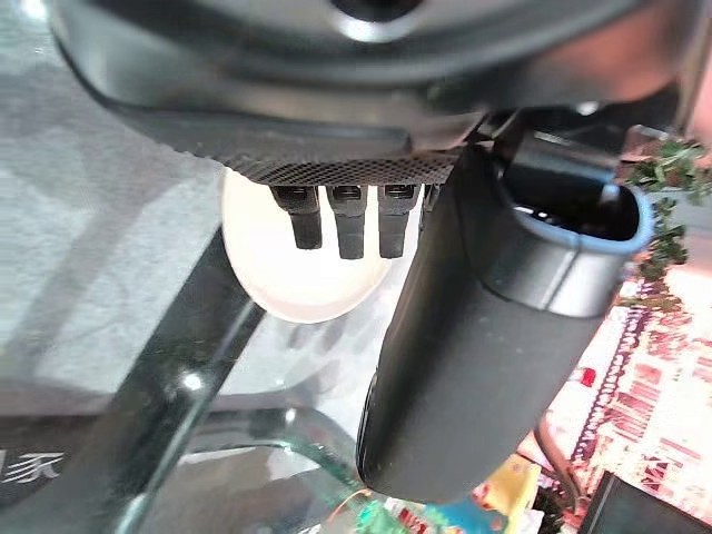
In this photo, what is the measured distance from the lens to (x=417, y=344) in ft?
0.216

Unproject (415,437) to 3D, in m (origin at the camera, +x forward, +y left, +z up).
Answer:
(0.075, -0.010, -0.035)

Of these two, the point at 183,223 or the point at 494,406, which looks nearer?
the point at 494,406

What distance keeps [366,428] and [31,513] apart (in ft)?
0.900

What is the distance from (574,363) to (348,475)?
563mm

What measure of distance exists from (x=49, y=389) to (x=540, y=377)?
0.270 m

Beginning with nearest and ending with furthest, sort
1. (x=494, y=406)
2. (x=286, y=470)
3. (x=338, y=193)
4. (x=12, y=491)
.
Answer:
(x=494, y=406), (x=338, y=193), (x=12, y=491), (x=286, y=470)

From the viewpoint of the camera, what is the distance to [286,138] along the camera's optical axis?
0.193ft

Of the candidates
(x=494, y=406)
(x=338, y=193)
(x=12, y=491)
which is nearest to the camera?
(x=494, y=406)

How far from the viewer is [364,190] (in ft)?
0.494

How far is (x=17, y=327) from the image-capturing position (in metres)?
0.181

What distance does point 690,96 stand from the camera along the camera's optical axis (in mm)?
45

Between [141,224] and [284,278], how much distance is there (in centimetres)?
10.5

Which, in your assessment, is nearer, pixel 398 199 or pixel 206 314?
pixel 398 199

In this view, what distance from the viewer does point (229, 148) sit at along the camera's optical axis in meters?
0.064

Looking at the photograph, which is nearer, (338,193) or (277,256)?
(338,193)

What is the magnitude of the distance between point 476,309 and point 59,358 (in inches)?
10.02

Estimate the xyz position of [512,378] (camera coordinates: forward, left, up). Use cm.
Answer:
(6.1, -2.6, -1.8)

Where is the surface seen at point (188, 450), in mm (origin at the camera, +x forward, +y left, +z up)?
(295, 159, -146)

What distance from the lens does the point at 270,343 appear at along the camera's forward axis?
33.2 centimetres

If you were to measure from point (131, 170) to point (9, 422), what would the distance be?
160 mm

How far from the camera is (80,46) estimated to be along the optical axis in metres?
0.043

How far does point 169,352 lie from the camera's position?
255mm
